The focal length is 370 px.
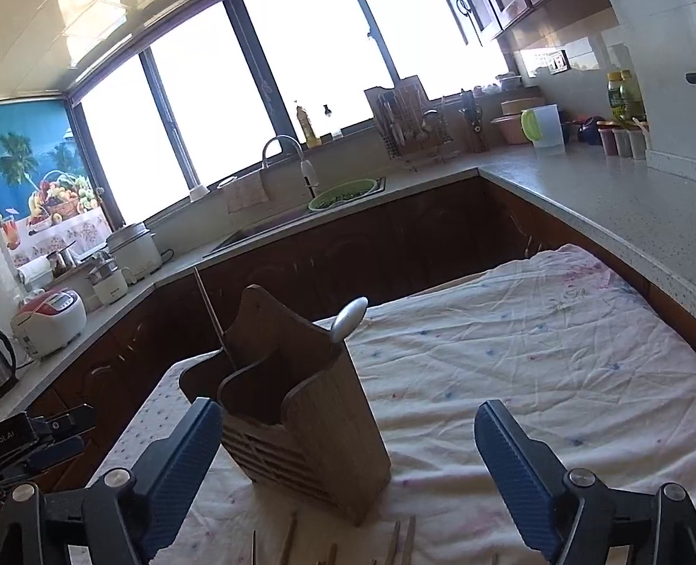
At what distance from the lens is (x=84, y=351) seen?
3.414 feet

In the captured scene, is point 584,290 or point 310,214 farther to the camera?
point 310,214

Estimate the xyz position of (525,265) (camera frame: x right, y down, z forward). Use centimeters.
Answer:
(27.0, -2.8, 51.8)

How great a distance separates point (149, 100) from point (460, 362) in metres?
2.372

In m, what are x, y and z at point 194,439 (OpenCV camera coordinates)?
(-0.044, 0.045, 0.093)

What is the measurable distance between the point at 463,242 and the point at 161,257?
1624 millimetres

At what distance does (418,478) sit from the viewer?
27.0 centimetres

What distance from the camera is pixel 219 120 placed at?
6.318 feet

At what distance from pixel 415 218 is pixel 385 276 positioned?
24.9cm

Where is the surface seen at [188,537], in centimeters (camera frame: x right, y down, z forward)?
(-15.6, 24.6, 27.1)

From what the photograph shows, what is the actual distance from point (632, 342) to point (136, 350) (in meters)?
1.535

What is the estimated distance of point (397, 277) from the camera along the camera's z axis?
1375 millimetres

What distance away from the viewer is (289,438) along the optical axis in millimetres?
215

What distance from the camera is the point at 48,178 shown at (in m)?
1.618

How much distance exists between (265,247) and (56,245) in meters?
1.375

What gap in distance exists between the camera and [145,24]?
1.626 meters

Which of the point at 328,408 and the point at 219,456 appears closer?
the point at 328,408

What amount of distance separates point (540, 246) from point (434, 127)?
916 millimetres

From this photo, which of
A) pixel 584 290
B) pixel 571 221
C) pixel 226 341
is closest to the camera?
pixel 226 341

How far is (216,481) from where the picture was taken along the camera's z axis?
0.340 m

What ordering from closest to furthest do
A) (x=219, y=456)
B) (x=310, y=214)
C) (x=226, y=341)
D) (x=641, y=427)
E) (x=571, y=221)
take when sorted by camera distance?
(x=641, y=427) → (x=226, y=341) → (x=219, y=456) → (x=571, y=221) → (x=310, y=214)

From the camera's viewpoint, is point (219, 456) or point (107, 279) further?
point (107, 279)

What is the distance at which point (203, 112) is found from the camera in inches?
75.30
